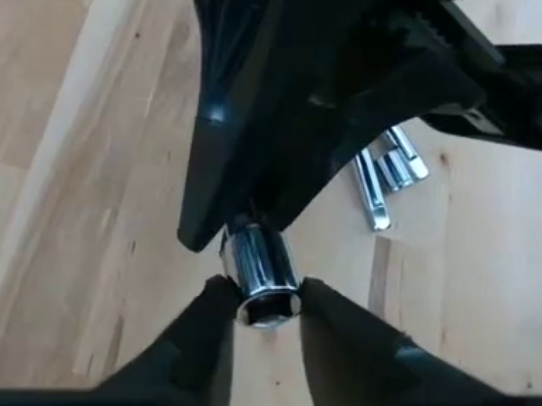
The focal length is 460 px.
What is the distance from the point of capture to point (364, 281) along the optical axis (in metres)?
0.24

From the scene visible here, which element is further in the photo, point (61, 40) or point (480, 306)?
point (480, 306)

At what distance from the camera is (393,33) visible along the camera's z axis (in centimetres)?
12.2

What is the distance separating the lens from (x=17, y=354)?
6.98 inches

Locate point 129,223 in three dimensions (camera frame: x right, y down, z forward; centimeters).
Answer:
(-6.7, 1.0, 20.8)

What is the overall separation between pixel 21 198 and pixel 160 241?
0.07 meters

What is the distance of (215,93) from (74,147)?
11.7 centimetres

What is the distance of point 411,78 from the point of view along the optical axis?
11.9 centimetres

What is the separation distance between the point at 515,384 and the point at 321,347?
0.22m

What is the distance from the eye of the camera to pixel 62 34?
8.68 inches

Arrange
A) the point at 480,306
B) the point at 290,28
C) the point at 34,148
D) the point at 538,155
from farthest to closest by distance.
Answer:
1. the point at 538,155
2. the point at 480,306
3. the point at 34,148
4. the point at 290,28

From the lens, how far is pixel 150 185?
21.6 centimetres

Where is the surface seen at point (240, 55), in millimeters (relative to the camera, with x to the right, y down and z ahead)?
(-8, -39, 121)

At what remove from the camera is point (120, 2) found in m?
0.24

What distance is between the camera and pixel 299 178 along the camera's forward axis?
123 mm

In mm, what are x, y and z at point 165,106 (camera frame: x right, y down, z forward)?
(-54, -49, 230)

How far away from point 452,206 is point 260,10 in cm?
19.6

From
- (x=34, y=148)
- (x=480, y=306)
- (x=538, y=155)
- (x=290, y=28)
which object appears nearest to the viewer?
(x=290, y=28)

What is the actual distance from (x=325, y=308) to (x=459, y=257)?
0.20m

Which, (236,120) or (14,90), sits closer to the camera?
(236,120)

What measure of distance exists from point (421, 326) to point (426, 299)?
15mm

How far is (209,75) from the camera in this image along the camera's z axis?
0.404 feet

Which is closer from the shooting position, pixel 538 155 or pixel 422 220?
pixel 422 220
